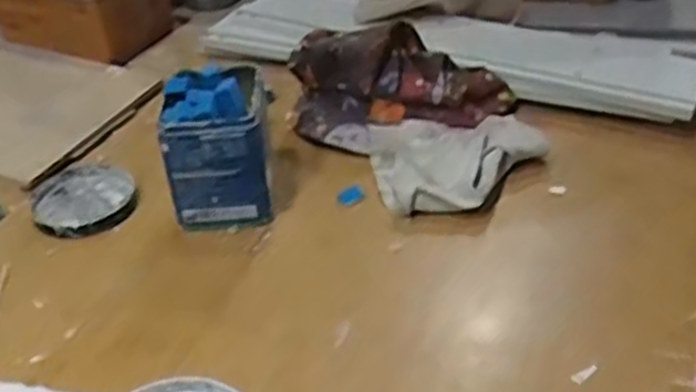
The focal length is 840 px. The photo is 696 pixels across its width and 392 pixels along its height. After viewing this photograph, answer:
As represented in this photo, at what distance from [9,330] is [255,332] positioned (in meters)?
0.201

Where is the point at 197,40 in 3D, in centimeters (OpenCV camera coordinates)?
(-18.8, -19.4, 105.7)

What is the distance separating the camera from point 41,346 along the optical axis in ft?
2.173

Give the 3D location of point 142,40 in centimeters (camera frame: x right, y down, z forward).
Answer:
(-25.8, -19.5, 106.2)

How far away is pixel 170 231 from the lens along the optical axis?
758mm

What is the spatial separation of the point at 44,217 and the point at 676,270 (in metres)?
0.566

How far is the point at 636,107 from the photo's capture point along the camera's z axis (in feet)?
2.790

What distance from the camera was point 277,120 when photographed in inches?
36.56

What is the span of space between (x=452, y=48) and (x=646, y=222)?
0.340 meters

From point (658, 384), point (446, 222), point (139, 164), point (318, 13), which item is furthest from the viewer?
point (318, 13)

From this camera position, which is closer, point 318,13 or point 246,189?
point 246,189

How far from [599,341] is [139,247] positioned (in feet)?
1.299

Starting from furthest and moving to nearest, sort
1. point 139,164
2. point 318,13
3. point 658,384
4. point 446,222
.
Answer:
point 318,13 → point 139,164 → point 446,222 → point 658,384

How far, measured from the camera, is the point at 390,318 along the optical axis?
647 mm

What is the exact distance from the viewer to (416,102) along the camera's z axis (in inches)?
33.77

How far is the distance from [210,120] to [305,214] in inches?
5.20

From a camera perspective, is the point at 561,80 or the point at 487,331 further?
the point at 561,80

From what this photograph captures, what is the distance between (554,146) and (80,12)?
55.0 centimetres

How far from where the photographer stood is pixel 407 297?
2.184ft

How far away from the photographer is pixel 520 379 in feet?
1.999

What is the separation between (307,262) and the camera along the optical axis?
2.321 feet

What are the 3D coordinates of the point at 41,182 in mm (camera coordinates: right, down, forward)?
(-300, -13, 827)

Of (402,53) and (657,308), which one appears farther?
(402,53)
